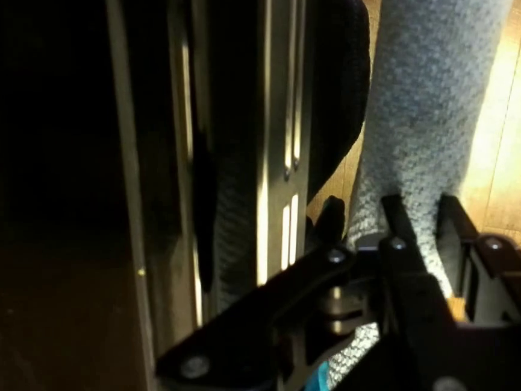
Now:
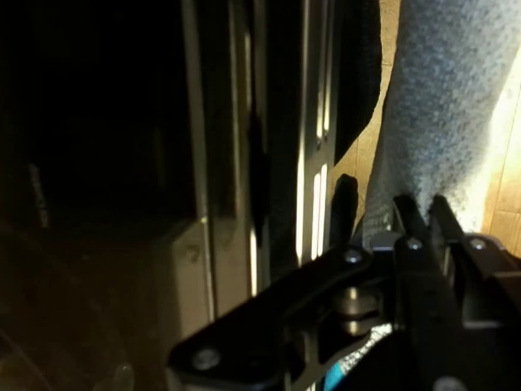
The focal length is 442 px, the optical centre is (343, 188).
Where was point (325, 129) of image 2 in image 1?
[295, 157]
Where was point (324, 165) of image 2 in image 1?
[294, 197]
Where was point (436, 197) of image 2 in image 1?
moved
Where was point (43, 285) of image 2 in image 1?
out of view
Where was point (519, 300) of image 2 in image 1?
on the gripper
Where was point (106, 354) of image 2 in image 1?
out of view
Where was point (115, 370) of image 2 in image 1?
out of view
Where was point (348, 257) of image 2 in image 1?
on the gripper
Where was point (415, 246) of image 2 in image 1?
on the gripper
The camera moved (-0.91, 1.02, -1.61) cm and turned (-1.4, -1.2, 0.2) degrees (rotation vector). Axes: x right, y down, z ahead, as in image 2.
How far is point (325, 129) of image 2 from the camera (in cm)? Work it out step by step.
Match in image 1: (295, 157)
Lens distortion: small
Without the rotation = (295, 157) rotated by (1.4, 1.2, -0.2) degrees = (304, 146)
Parallax in x = 304 − 325 = -21 px
Pixels from centre = 304 − 343 = -39 px
Depth = (focal length × move right − pixels from centre × move ahead) / parallax = (442 × (-0.91) − (-39) × (-1.61)) / (-21) = (-402.22 − 62.79) / (-21) = -465.01 / (-21) = 22.1 cm
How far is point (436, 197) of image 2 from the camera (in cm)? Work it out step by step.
Match in image 1: it moved, so can't triangulate
Depth by eye ≈ 16.6 cm
